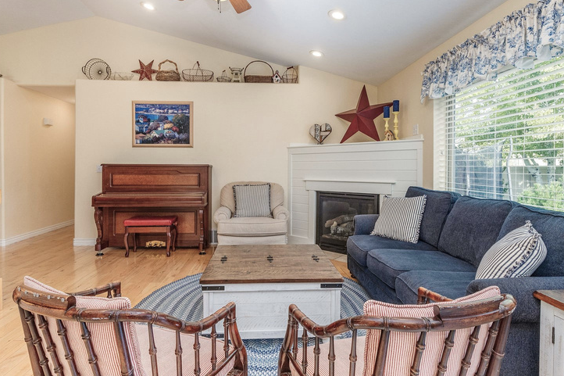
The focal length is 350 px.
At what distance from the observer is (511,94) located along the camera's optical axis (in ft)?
8.80

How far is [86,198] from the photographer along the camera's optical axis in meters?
4.99

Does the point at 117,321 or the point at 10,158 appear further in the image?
the point at 10,158

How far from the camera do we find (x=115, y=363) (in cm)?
84

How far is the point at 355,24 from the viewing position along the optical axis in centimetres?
343

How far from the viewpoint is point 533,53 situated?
2.21 m

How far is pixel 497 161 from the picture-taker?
2833mm

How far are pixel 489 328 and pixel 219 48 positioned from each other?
5.19m

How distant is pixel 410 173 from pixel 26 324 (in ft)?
11.7

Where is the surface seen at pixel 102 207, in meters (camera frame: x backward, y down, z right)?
(-4.50, 0.26, -2.34)

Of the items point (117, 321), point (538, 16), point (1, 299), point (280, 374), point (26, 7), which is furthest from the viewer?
point (26, 7)

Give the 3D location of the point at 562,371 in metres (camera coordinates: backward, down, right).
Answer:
(-1.28, 0.68, 1.04)

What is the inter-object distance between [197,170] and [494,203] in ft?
11.7

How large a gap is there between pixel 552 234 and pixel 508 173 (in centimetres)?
105

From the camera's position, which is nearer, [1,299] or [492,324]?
[492,324]

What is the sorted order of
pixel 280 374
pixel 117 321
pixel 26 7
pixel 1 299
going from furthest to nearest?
1. pixel 26 7
2. pixel 1 299
3. pixel 280 374
4. pixel 117 321

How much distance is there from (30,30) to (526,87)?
619 centimetres

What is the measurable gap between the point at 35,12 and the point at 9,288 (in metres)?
3.73

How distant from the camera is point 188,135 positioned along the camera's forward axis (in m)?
5.08

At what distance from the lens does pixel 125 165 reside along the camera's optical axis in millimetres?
4665

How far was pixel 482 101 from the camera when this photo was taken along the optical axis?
304cm

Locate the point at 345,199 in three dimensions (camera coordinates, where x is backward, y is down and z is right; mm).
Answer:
(-4417, 152, 809)

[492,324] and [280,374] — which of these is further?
[280,374]
